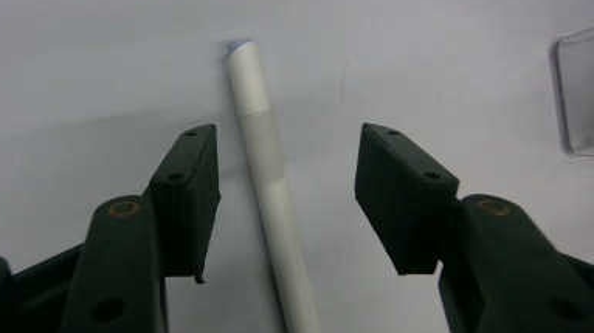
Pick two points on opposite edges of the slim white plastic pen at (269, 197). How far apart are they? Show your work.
Actual span ≈ 1.3 cm
Edge pixels: (257, 200), (289, 193)
Apparent span = √((289 - 257)² + (200 - 193)²) = 33 px
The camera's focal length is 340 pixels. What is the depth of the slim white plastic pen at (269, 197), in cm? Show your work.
Distance = focal length × actual span / apparent span = 340 × 1.3 / 33 = 13.4 cm
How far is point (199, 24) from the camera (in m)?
0.133
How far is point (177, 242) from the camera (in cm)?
7.9
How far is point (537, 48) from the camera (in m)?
0.166
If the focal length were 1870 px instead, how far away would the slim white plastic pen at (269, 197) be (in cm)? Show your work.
Distance = focal length × actual span / apparent span = 1870 × 1.3 / 33 = 73.7 cm
